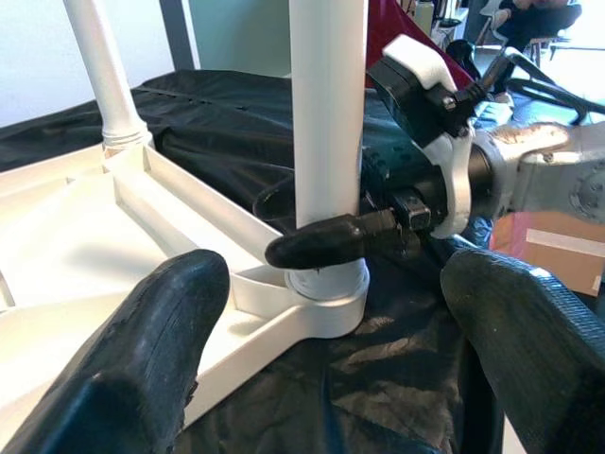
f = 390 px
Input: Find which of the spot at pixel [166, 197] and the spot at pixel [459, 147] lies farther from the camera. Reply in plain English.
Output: The spot at pixel [166, 197] is further away.
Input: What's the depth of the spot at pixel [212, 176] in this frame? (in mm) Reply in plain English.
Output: Looks like 390 mm.
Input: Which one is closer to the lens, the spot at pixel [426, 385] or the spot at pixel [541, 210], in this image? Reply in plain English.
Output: Looks like the spot at pixel [426, 385].
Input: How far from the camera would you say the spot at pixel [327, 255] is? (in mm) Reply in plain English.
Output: Its depth is about 206 mm.
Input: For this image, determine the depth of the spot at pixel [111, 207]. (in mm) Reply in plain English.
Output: It's about 365 mm away.
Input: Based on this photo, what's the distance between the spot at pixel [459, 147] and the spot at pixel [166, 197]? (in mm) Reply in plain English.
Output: ~264 mm
